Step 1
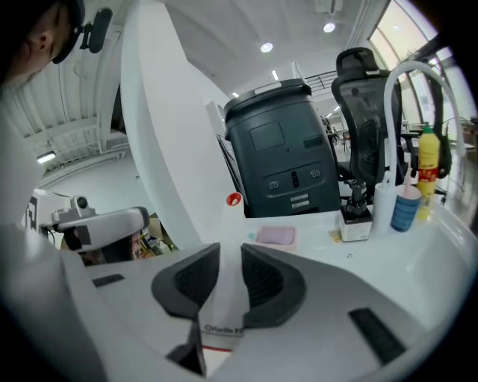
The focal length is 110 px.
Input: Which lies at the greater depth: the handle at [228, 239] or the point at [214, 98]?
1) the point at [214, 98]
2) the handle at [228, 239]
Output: 1
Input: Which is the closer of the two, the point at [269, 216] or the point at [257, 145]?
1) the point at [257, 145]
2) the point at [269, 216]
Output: 1
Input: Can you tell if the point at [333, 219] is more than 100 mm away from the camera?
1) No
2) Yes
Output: 2
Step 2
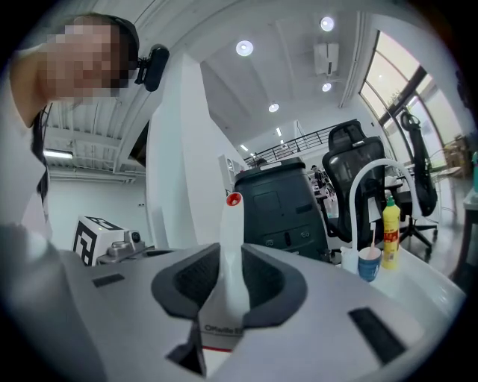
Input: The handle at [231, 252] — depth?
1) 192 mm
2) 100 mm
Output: 2
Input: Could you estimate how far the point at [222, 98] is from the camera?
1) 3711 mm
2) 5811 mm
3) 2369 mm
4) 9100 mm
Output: 1
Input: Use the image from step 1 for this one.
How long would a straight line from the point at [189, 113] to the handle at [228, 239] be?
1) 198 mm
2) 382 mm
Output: 2
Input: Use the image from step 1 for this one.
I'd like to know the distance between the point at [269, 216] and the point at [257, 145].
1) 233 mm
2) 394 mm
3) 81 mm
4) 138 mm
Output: 2
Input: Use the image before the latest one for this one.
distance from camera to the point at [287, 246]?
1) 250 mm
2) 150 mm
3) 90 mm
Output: 1
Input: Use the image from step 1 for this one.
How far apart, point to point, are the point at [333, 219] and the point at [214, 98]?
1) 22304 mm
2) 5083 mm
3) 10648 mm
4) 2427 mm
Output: 4
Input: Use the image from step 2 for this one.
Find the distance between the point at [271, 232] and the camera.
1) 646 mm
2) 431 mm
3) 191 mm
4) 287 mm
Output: 1
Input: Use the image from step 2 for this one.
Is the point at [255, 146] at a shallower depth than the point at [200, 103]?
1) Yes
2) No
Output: 2
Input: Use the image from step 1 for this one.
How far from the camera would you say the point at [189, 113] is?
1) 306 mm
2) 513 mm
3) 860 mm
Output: 1
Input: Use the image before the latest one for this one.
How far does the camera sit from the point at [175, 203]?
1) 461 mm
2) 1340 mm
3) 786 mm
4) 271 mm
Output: 4
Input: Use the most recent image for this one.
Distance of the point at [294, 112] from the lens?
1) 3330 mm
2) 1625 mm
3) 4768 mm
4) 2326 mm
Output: 3
